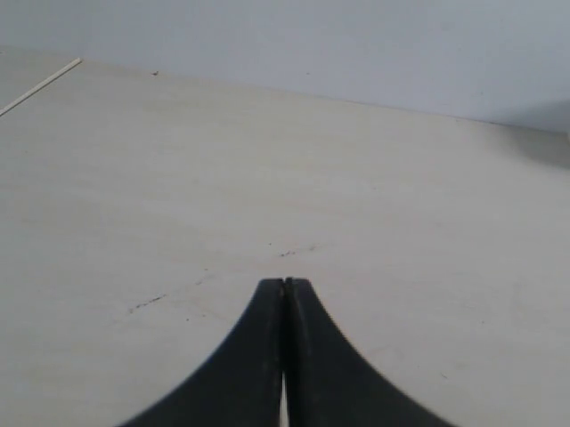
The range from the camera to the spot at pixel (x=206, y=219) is 40.2 centimetres.
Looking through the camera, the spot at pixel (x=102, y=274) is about 33.7 centimetres away.
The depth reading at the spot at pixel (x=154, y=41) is 62.4 centimetres.
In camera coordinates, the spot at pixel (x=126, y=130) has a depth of 51.5 centimetres.
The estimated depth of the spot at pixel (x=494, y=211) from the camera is 46.8 centimetres.
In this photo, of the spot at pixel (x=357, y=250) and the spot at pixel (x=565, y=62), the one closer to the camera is the spot at pixel (x=357, y=250).
